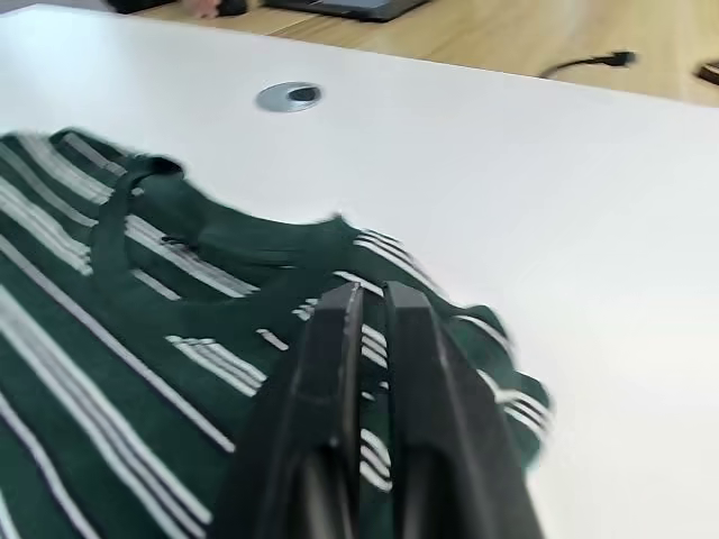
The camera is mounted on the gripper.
**Question:** Less than 50 centimetres from the camera: is that where the spot at (x=649, y=174) is?
[1] No
[2] Yes
**Answer:** [2]

**Question:** Less than 40 centimetres from the camera: is that where the spot at (x=69, y=261) is?
[1] No
[2] Yes
**Answer:** [2]

**Question:** Less than 6 centimetres from the camera: is that where the spot at (x=243, y=316) is?
[1] No
[2] Yes
**Answer:** [1]

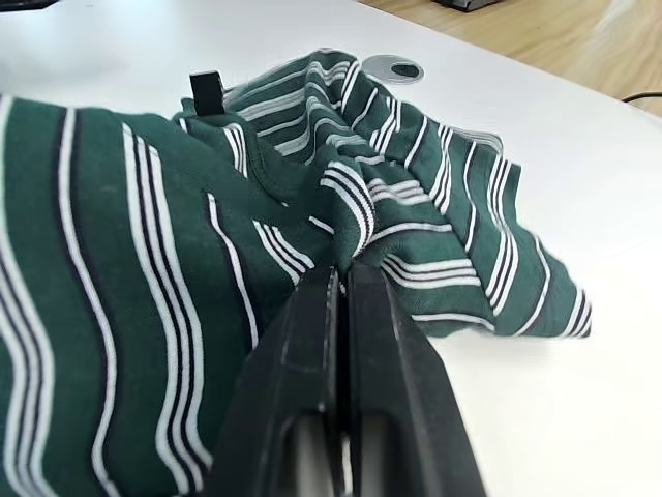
**Question:** Less than 18 centimetres from the camera: is that where the spot at (x=236, y=271) is?
[1] No
[2] Yes
**Answer:** [2]

**Question:** Less than 20 centimetres from the camera: is that where the spot at (x=60, y=412) is?
[1] No
[2] Yes
**Answer:** [2]

**Question:** Less than 5 centimetres from the camera: is that where the spot at (x=288, y=265) is?
[1] No
[2] Yes
**Answer:** [1]

